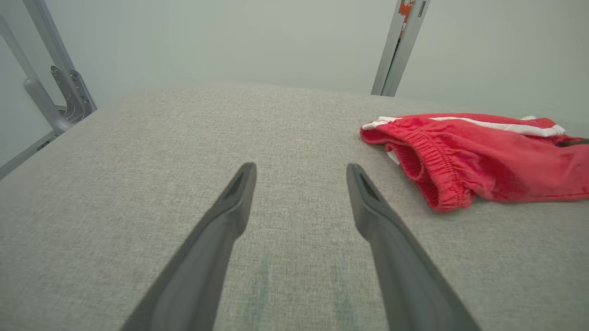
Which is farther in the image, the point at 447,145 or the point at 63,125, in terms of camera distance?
the point at 63,125

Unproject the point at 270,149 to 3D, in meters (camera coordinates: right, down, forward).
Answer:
(-0.025, -0.009, 0.241)

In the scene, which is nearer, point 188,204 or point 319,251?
point 319,251

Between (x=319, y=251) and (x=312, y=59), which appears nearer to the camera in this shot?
(x=319, y=251)

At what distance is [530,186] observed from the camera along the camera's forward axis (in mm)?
185

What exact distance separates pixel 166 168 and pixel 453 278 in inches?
10.03

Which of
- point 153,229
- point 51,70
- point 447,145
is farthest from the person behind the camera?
point 51,70

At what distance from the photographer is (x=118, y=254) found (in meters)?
0.151

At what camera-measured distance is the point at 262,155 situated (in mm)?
233

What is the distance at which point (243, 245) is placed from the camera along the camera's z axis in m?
0.161

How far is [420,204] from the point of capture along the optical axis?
0.195m

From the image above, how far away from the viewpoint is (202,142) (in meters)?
0.246

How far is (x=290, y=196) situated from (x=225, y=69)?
0.616m

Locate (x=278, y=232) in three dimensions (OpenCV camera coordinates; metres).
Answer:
(-0.012, 0.058, 0.169)

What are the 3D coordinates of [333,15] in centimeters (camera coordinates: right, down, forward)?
(10.2, -36.7, 57.2)

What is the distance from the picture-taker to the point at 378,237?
7.2cm

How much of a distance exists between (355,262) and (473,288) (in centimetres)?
8.3

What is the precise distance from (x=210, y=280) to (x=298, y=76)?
0.677 m

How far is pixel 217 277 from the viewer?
0.221 feet

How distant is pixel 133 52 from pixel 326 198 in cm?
80.3

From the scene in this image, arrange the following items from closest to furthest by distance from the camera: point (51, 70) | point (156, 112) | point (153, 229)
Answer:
point (153, 229) → point (156, 112) → point (51, 70)

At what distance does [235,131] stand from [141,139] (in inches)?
4.15

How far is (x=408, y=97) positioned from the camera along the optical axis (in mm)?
690
